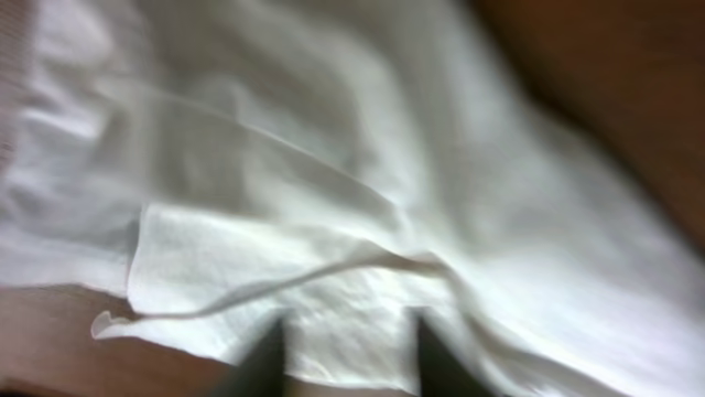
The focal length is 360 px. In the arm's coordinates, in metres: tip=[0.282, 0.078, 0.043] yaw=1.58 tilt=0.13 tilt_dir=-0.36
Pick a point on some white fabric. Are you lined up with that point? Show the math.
White fabric: pixel (336, 149)
Going straight down, the gripper lands at: (358, 206)
Error right in the image: about -0.008 m
Error up in the image: about 0.025 m
Image right, in the arm's axes = (cos(yaw), sin(yaw)) = (cos(1.58), sin(1.58)) = (-0.009, 1.000)
Image up, in the arm's axes = (-sin(yaw), cos(yaw)) = (-1.000, -0.009)
Move = error right * image right + error up * image up = -0.008 * (-0.009, 1.000) + 0.025 * (-1.000, -0.009) = (-0.025, -0.008) m
Target = tip + move = (0.282, 0.078) + (-0.025, -0.008) = (0.257, 0.070) m
Distance to move = sqrt((-0.025)^2 + (-0.008)^2) = 0.026 m
Lined up (within 0.02 m)? 0.026 >= 0.02, so no
